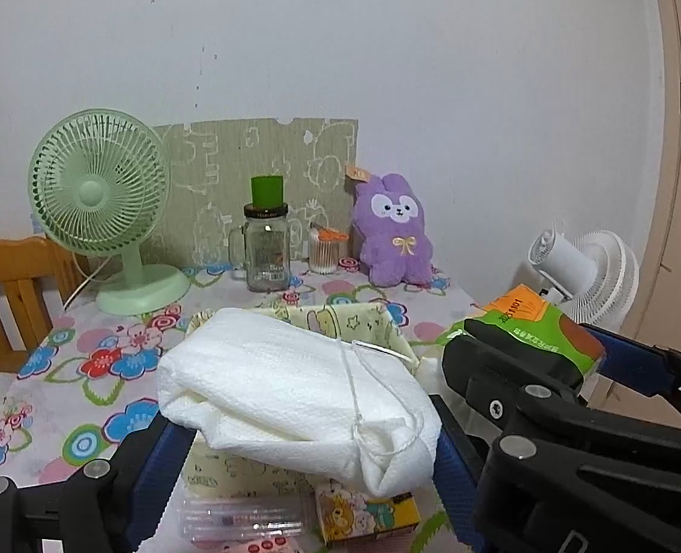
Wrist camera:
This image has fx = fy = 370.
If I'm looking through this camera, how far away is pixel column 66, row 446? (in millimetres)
Around 272 millimetres.
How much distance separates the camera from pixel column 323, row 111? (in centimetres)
Around 65.3 centimetres.
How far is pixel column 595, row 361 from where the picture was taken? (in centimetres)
Around 12.2 centimetres.
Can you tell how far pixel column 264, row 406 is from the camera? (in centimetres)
Around 9.1 centimetres.
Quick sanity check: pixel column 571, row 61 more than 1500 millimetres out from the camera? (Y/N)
N.
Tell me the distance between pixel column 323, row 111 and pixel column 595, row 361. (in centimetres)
Around 64.6 centimetres.
